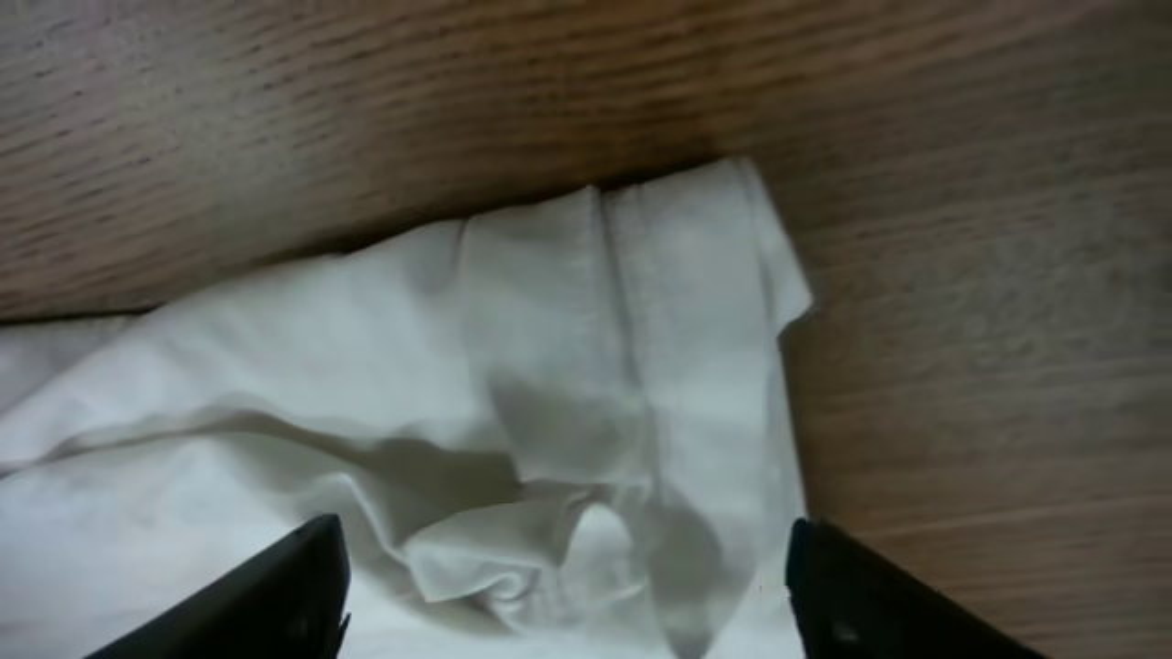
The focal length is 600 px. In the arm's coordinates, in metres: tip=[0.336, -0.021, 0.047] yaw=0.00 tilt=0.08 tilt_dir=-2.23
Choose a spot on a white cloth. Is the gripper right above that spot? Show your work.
White cloth: at (489, 385)
Where the gripper would land: (590, 392)
Error right in the image ≈ -0.023 m
Error up in the image ≈ 0.001 m
Image right, in the arm's axes = (cos(yaw), sin(yaw)) = (cos(0.00), sin(0.00)) = (1.000, 0.000)
Image up, in the arm's axes = (-sin(yaw), cos(yaw)) = (0.000, 1.000)
Move = error right × image right + error up × image up = -0.023 × (1.000, 0.000) + 0.001 × (0.000, 1.000) = (-0.023, 0.001) m
New position = tip + move = (0.336, -0.021) + (-0.023, 0.001) = (0.313, -0.020) m
Distance to move = √((-0.023)² + 0.001²) = 0.023 m
Lined up (within 0.02 m)? 0.023 ≥ 0.02, so no
